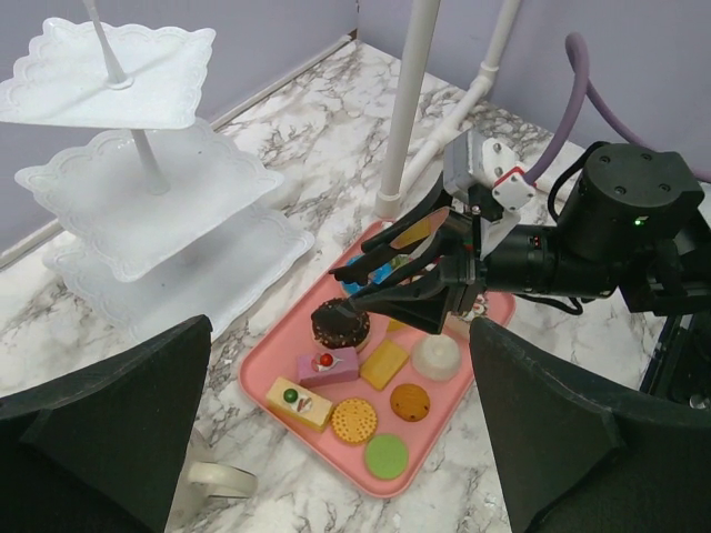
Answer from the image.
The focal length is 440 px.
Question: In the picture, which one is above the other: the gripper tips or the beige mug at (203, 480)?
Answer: the gripper tips

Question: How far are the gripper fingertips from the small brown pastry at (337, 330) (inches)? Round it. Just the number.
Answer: 13

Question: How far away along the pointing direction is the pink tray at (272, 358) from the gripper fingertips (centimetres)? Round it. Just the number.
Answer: 16

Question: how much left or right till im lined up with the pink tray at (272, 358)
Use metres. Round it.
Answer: 0.09 to the left

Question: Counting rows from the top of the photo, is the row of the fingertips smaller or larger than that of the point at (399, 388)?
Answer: smaller

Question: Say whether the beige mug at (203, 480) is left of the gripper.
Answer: yes

